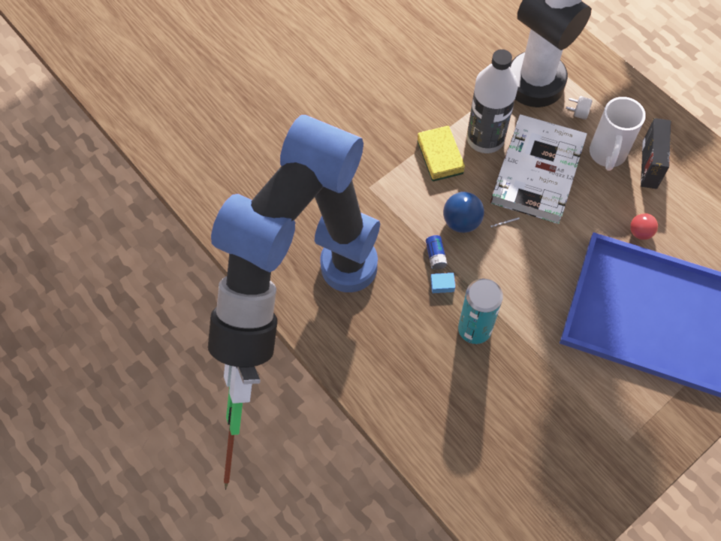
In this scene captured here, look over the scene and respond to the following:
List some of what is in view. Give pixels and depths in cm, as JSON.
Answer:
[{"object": "mug", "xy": [614, 138], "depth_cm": 142.2}, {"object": "bottle", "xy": [492, 104], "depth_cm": 138.7}]

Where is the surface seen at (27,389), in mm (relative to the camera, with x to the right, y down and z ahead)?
(-879, 314, 2296)

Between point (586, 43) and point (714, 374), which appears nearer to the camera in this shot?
point (714, 374)

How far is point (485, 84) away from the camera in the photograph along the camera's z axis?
137.0 cm

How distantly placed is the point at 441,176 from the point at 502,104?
16.6cm

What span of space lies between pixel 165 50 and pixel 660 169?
908mm

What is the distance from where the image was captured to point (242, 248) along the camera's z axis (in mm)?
1015

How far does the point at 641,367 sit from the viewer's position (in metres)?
1.321

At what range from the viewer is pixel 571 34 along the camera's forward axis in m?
1.402

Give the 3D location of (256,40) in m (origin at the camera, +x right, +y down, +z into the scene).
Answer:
(-0.194, -0.428, 1.625)

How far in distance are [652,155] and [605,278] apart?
218mm

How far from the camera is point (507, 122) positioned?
1.447 m

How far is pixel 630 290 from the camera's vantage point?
1389mm

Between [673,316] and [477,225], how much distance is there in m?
0.338

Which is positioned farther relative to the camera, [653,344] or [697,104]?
[697,104]

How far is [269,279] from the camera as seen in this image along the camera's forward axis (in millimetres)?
1061

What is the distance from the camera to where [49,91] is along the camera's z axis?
8.935 feet

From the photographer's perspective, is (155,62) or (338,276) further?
(155,62)
